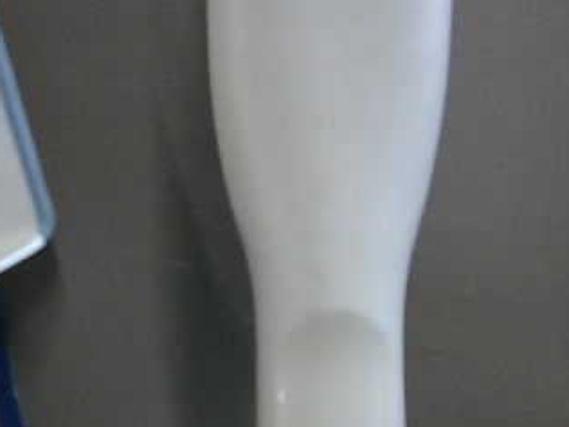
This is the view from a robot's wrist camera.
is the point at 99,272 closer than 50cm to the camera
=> yes
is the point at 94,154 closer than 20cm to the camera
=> no
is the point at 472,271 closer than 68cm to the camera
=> yes
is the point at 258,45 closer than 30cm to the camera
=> yes
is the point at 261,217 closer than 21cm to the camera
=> yes
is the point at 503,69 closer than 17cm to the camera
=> no
